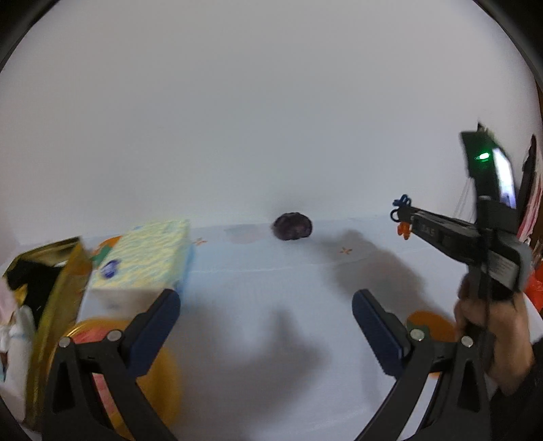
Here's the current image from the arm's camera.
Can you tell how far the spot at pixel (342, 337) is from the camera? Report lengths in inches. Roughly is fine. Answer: 7 in
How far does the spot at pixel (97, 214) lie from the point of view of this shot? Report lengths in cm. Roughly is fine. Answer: 29 cm
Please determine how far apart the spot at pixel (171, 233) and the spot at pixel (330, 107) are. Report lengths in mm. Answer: 289 mm
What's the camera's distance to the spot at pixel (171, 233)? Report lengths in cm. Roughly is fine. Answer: 22 cm
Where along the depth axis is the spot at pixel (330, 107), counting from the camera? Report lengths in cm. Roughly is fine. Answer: 27 cm
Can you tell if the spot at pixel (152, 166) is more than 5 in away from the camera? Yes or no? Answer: Yes
